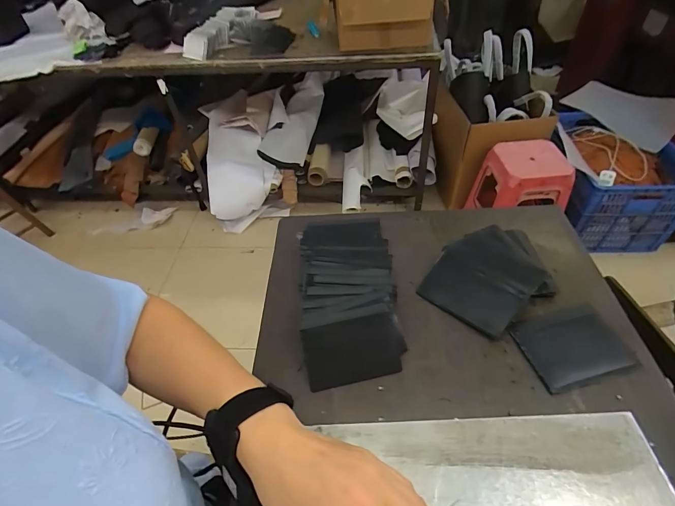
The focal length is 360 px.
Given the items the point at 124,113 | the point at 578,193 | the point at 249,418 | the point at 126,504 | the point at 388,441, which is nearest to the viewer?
the point at 126,504

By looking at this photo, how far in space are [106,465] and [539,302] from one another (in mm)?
444

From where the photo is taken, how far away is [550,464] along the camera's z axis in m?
0.299

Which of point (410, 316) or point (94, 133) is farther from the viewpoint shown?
point (94, 133)

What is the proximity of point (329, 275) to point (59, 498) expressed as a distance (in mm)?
321

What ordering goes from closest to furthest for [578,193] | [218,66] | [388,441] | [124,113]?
1. [388,441]
2. [218,66]
3. [578,193]
4. [124,113]

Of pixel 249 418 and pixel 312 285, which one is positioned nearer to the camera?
pixel 249 418

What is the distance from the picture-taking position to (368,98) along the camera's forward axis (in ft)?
7.986

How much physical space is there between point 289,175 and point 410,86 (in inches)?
37.77

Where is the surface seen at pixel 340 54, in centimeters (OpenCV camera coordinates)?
(1.1, -77.0, 139.5)

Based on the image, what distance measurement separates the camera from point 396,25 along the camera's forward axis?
1.312 meters

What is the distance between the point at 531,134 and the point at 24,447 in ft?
6.205

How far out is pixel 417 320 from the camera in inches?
16.97

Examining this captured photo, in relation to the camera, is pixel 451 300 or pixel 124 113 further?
pixel 124 113

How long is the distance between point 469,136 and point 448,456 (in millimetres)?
1646

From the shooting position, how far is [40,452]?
168 millimetres

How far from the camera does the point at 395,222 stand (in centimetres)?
54.7

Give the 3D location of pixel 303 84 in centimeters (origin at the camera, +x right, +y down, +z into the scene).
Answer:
(-19.5, -96.0, 204.6)

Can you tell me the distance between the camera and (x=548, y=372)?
37.9 centimetres

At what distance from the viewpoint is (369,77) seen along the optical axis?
7.336 feet

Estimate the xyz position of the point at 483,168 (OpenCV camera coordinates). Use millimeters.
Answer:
(692, -402, 1713)

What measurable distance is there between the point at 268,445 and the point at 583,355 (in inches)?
13.40

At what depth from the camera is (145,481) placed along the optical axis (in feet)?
0.667
